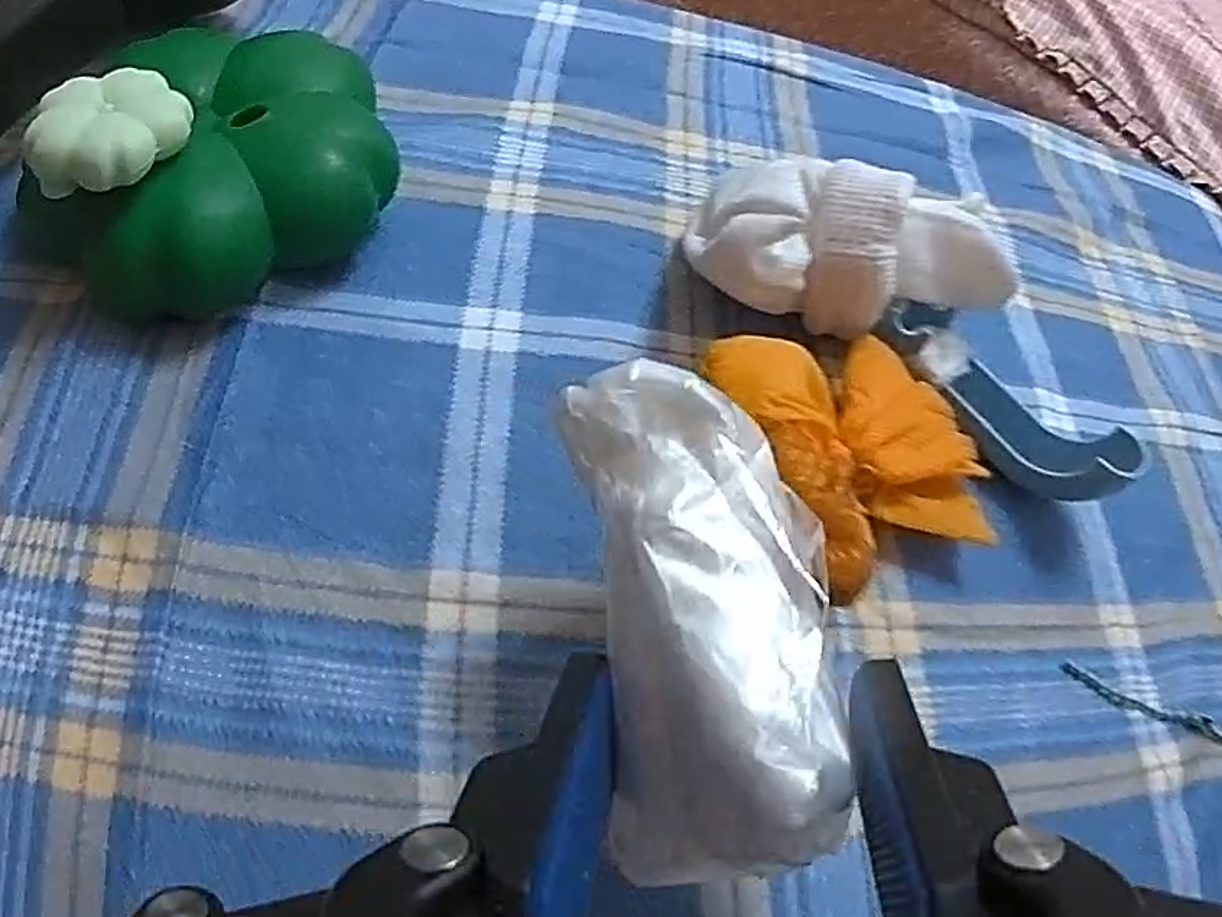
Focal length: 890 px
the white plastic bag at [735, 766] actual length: 0.07 meters
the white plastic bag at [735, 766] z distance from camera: 0.11 meters
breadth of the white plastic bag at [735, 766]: 0.03 meters
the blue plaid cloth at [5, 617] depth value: 0.12 meters
